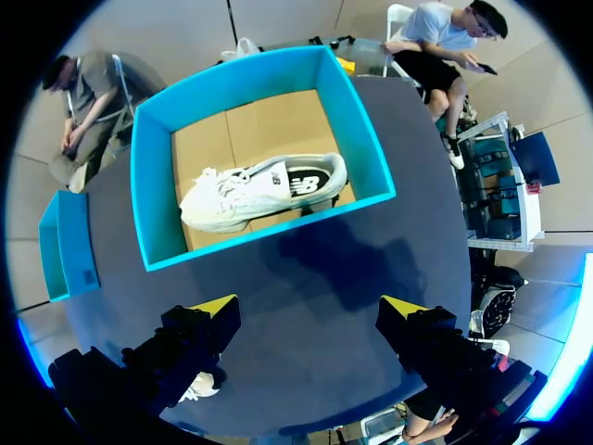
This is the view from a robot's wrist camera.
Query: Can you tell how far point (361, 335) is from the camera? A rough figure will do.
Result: About 382 mm.
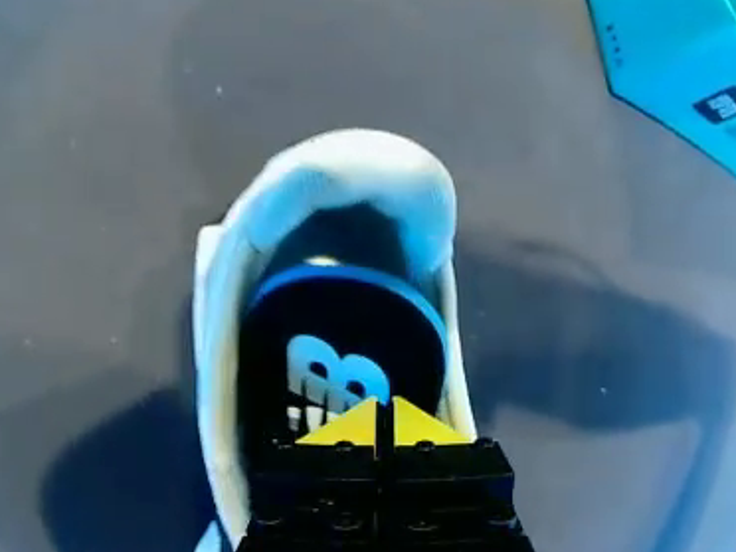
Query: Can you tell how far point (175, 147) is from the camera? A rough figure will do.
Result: About 177 mm.
